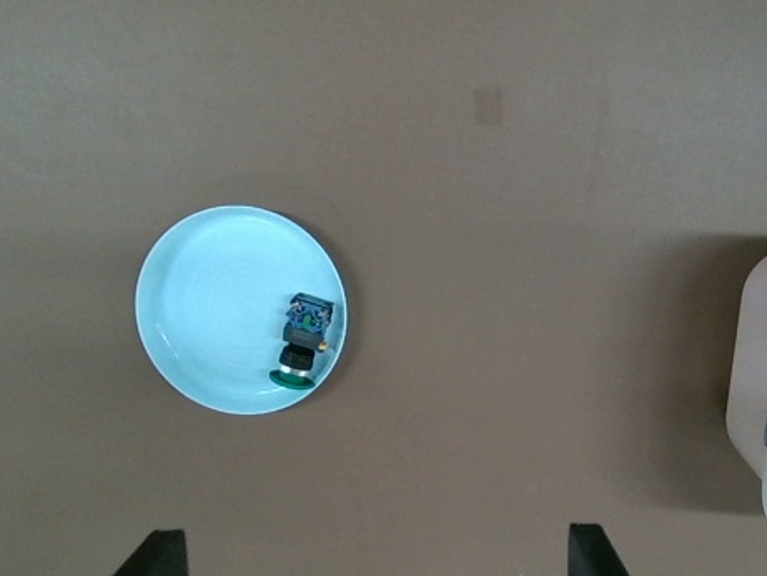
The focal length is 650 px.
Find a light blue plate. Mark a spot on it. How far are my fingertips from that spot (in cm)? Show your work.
Where the fingertips would meet: at (382, 537), depth ≈ 16.4 cm
Light blue plate: at (220, 278), depth ≈ 56.8 cm
Ahead = object depth - fingertip depth = 56.8 - 16.4 = 40.4 cm
Right of the fingertips ≈ -16.8 cm
Down from the fingertips ≈ -7.5 cm
Straight-line distance = √(ahead² + right² + down²) = √(40.4² + (-16.8)² + (-7.5)²) = 44.4 cm
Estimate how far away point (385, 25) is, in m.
0.53
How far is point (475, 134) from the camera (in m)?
0.54
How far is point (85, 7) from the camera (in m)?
0.53
